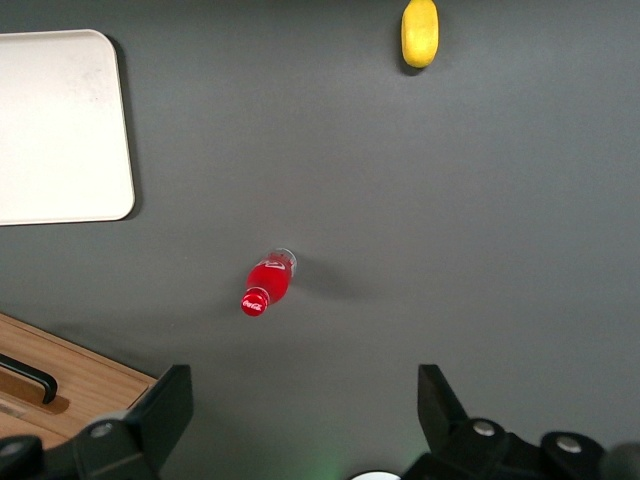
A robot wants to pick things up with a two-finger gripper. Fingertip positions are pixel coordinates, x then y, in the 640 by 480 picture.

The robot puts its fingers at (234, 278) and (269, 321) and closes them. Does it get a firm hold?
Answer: Yes

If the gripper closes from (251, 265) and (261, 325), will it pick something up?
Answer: Yes

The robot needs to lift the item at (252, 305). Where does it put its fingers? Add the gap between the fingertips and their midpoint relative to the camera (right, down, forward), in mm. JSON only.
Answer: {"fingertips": [[230, 298], [289, 296]], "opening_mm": 69, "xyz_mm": [-75, 66, 447]}

